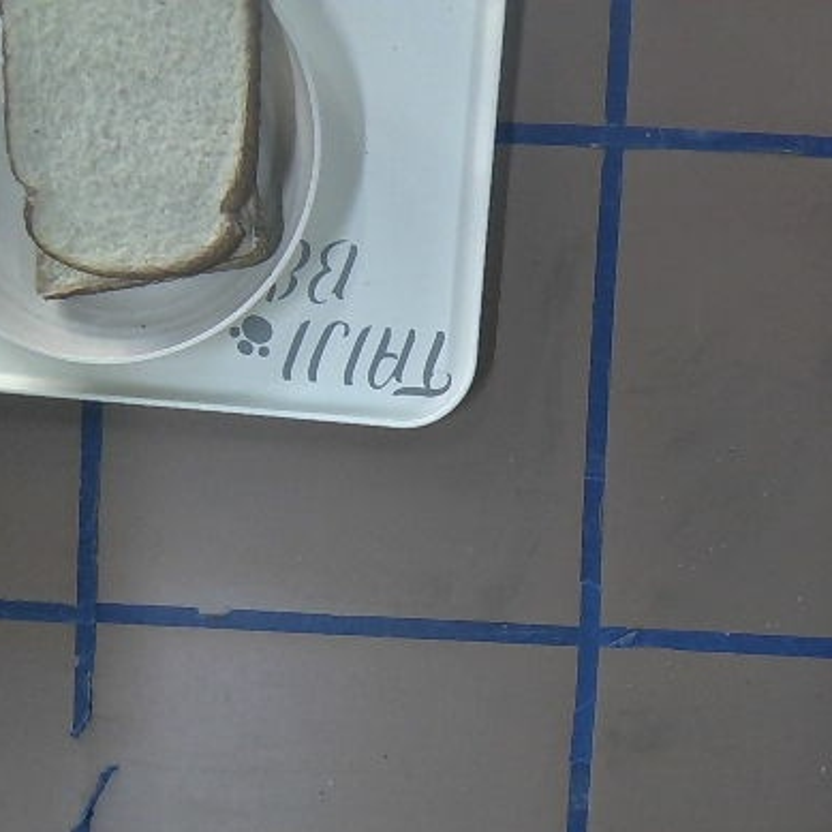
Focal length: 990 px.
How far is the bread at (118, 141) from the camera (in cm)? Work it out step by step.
Physical size ≈ 10.6 cm
Edges: (8, 146), (258, 136)
Apparent size = √((258 - 8)² + (146 - 136)²) = 250 px
Distance = focal length × physical size / apparent size = 990 × 10.6 / 250 = 42.0 cm
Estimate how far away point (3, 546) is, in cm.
48.3
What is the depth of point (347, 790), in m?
0.49
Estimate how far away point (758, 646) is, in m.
0.48
